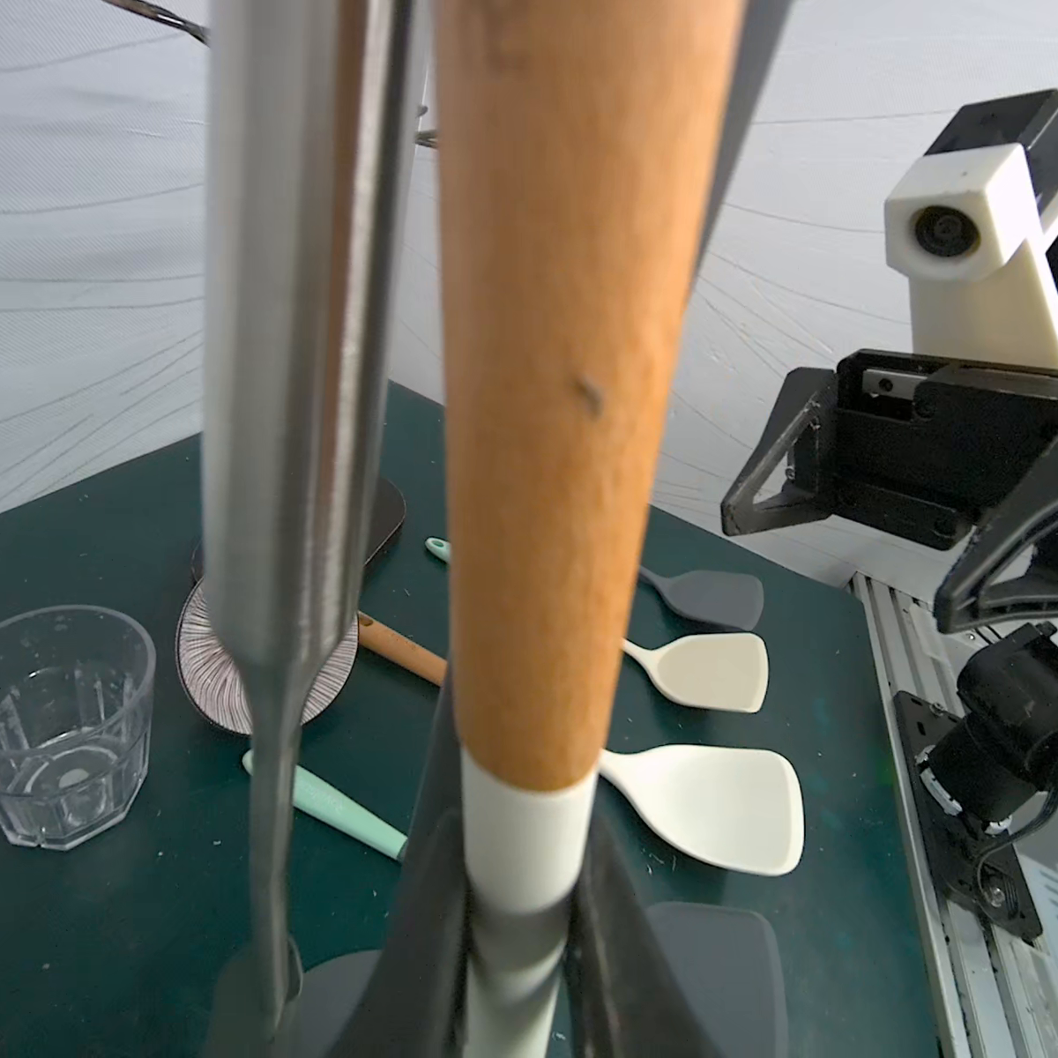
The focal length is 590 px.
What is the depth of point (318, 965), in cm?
28.4
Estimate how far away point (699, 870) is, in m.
0.384
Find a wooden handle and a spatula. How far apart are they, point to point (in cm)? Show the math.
Wooden handle: pixel (378, 637), depth ≈ 44.4 cm
Spatula: pixel (718, 799), depth ≈ 39.7 cm
Offset in the image plane ≈ 25.7 cm
Depth offset = 44.4 − 39.7 = 4.7 cm
Total distance = √(offset in the image plane² + depth offset²) = √(25.7² + 4.7²) = 26.1 cm
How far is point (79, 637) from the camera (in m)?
0.308
